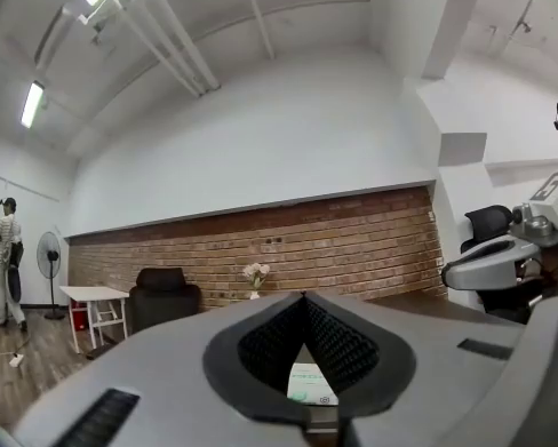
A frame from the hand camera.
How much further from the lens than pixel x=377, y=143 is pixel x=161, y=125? 0.73 metres
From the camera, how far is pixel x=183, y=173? 1.39 metres
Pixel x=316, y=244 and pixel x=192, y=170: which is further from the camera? pixel x=192, y=170
